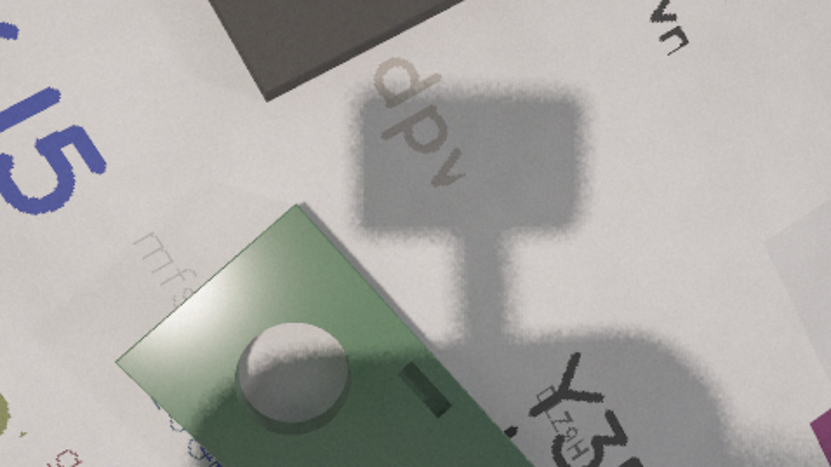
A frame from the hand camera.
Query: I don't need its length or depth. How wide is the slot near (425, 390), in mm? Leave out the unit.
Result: 6
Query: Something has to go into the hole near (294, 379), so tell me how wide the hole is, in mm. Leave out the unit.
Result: 31
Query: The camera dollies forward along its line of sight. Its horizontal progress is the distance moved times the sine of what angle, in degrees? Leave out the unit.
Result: 10
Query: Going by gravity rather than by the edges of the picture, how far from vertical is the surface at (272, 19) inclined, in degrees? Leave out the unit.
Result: 90
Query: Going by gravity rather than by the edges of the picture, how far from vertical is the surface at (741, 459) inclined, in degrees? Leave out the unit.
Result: 90
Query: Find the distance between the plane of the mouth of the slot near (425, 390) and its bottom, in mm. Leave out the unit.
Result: 4
